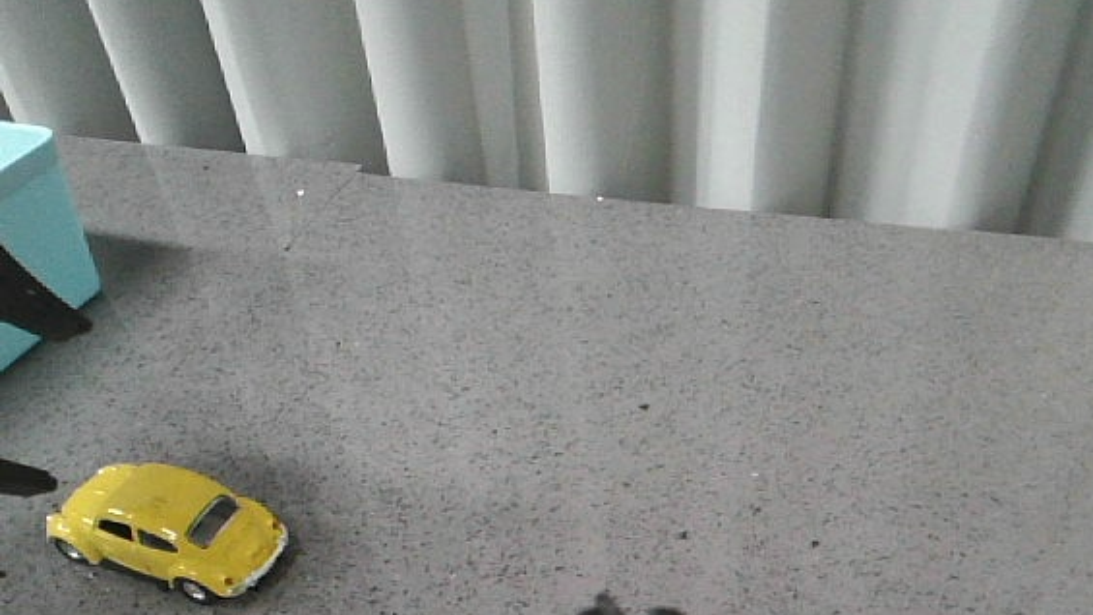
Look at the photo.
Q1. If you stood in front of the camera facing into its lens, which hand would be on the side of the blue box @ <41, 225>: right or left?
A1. right

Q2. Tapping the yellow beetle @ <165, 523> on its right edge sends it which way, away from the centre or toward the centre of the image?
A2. away from the centre

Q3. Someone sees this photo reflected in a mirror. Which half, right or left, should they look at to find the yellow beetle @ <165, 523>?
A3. right

